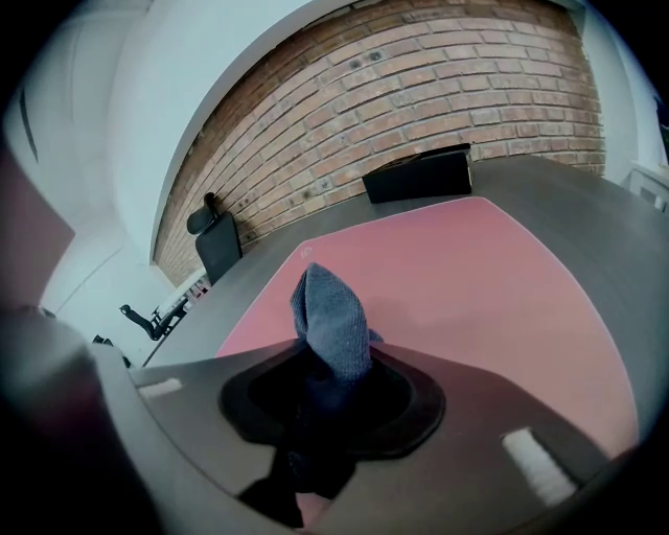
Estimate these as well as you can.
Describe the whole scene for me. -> A wide-angle wrist or gripper camera looks over a grey table with a pink mat on it, and a grey-blue piece of fabric sticks up by the gripper. A black box sits at the back of the table in front of a brick wall. A dark office chair and a white floor are visible off to the left.
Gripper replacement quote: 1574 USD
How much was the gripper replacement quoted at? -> 1574 USD
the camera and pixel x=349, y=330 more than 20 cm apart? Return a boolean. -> False
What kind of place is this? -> An indoor office or workspace
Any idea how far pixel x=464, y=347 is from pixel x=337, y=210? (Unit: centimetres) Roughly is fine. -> About 52 cm
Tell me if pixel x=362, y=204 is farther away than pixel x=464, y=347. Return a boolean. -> True
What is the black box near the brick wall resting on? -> The black box is sitting on the grey tabletop, just behind the pink mat.
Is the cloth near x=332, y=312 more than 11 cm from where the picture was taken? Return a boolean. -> False
